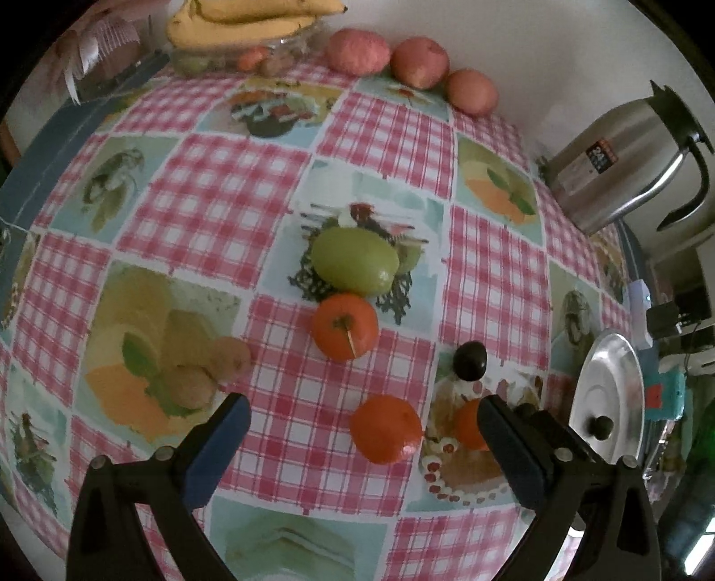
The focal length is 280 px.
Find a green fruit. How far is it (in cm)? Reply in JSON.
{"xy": [351, 259], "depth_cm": 14.6}
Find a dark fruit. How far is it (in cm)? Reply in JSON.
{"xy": [470, 358], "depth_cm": 16.3}
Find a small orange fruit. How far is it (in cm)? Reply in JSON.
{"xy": [385, 428], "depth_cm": 13.0}
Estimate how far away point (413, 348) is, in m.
0.18
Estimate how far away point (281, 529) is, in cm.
12.7
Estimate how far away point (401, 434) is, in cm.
13.0
